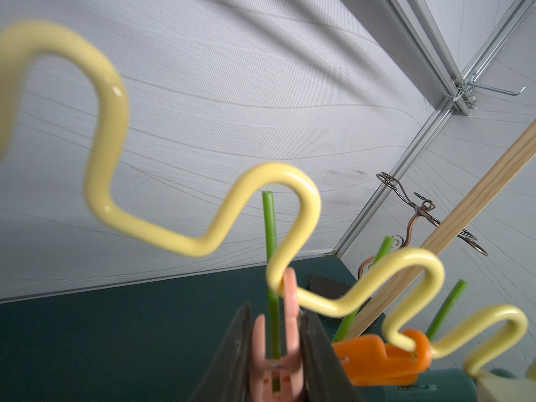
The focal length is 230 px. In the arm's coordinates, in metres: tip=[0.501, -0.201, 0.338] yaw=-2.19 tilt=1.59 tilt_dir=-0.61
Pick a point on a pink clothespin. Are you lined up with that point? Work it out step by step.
Pink clothespin: at (286, 367)
Spot straight below the gripper: (278, 322)
Error right in the picture ≈ -0.002 m
Error up in the picture ≈ -0.022 m
Picture right, in the arm's axes = (cos(yaw), sin(yaw)) = (cos(-2.19), sin(-2.19)) = (-0.580, -0.814)
Picture up, in the arm's axes = (-sin(yaw), cos(yaw)) = (0.814, -0.580)
Move = error right × picture right + error up × picture up = -0.002 × (-0.580, -0.814) + (-0.022) × (0.814, -0.580) = (-0.017, 0.014) m
Goal = tip + move = (0.501, -0.201) + (-0.017, 0.014) = (0.484, -0.187) m
Length of the move = √((-0.017)² + 0.014²) = 0.022 m
Lined up (within 0.02 m)? 0.022 ≥ 0.02, so no
